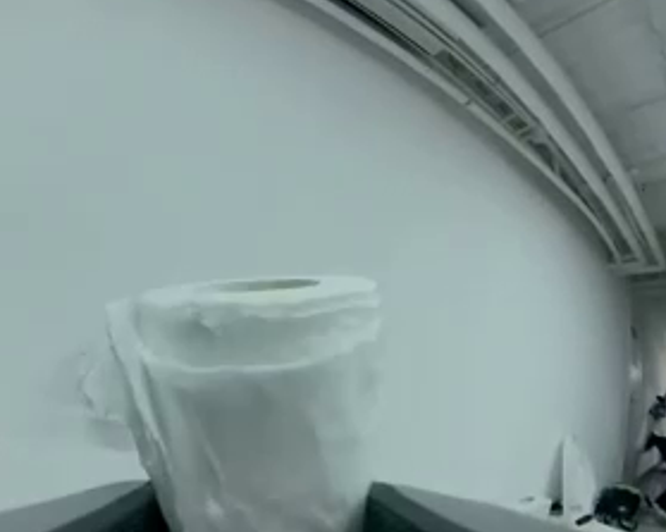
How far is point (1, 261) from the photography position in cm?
58.9

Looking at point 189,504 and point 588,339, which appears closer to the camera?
point 189,504

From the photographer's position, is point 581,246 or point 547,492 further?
point 581,246

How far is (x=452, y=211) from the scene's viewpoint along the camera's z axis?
1627mm

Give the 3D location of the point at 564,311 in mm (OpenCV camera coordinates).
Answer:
(1575, 274, 2301)

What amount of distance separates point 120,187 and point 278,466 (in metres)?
0.910

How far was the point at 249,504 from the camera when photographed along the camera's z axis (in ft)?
0.249

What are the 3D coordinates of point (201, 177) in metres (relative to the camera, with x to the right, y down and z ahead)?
(-0.351, -0.248, 0.930)

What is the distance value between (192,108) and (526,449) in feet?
7.248

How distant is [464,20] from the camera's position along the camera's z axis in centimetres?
135.9

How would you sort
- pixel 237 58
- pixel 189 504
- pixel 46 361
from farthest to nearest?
pixel 237 58 > pixel 46 361 > pixel 189 504

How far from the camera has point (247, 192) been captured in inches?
39.66

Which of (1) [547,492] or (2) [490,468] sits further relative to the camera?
(1) [547,492]

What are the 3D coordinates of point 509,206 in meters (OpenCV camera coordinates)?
(1.001, -0.343, 2.007)

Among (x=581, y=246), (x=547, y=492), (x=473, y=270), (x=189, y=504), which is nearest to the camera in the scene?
(x=189, y=504)

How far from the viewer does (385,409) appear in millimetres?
1185

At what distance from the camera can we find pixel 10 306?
23.06 inches

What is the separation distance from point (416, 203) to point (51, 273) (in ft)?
4.237

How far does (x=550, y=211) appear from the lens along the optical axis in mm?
2423

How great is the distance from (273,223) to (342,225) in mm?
263

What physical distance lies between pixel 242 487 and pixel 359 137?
1.390 m

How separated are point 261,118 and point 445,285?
0.962 m

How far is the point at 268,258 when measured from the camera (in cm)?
100.9
